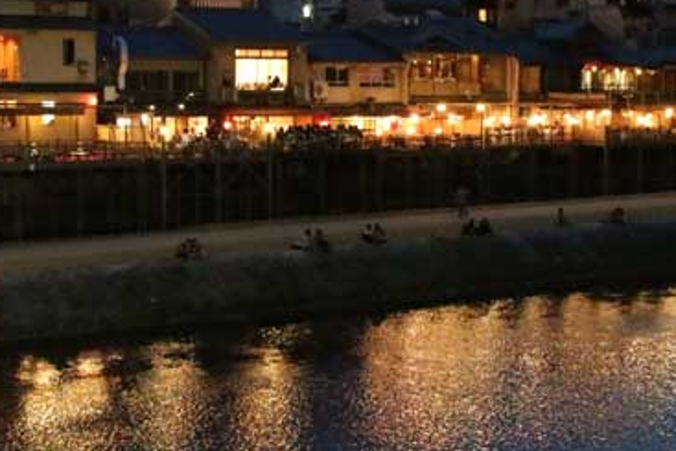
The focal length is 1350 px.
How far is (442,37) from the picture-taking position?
68.6 metres

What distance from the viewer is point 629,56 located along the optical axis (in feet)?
251

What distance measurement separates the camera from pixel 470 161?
188 feet

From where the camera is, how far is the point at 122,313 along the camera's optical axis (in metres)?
37.7

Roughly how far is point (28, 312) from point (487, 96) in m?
37.9

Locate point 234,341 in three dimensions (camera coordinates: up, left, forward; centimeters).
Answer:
(-307, 271, 3639)

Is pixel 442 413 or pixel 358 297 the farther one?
pixel 358 297

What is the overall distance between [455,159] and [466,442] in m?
30.8

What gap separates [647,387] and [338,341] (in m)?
8.93

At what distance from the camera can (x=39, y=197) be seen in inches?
1788

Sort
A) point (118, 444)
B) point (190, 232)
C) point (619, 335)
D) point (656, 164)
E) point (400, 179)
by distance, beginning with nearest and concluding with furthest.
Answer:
1. point (118, 444)
2. point (619, 335)
3. point (190, 232)
4. point (400, 179)
5. point (656, 164)

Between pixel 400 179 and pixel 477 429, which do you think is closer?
pixel 477 429

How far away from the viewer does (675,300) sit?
42888 millimetres

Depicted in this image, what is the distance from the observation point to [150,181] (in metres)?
48.0

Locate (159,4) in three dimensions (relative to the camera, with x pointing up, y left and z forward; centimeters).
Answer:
(1130, 908, 6971)

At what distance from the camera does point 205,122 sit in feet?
194

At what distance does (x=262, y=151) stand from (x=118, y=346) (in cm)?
1682

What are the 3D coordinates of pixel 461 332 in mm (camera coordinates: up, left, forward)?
(-2980, -3451, 37723)

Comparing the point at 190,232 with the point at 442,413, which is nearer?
the point at 442,413

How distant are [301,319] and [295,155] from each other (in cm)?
1386

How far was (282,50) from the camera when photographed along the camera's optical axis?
6143 cm

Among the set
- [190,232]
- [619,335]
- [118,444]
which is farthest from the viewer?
[190,232]

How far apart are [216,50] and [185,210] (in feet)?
43.2
